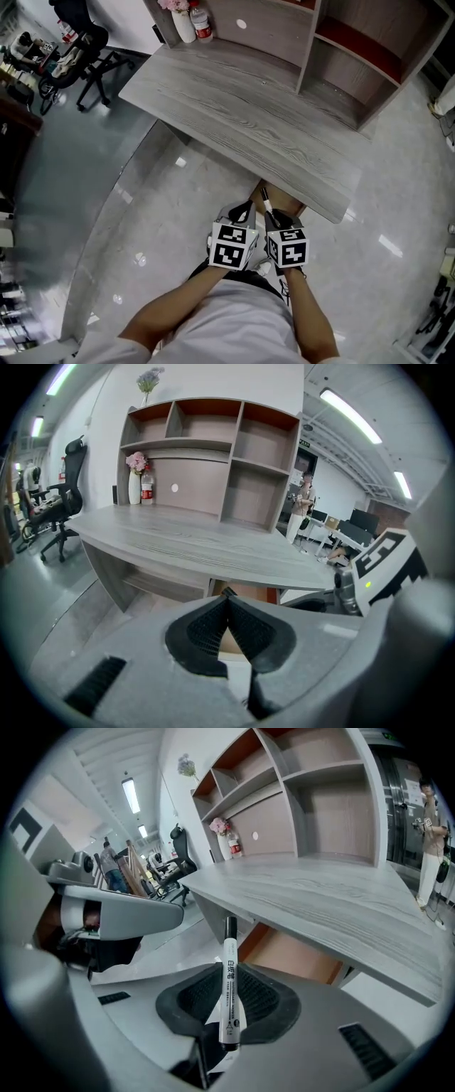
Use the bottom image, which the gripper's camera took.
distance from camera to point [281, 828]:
40.5 centimeters
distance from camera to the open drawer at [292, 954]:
19.6 centimeters
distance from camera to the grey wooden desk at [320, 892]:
13.2 centimeters
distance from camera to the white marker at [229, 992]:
9.5 centimeters
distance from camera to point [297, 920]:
10.9 centimeters
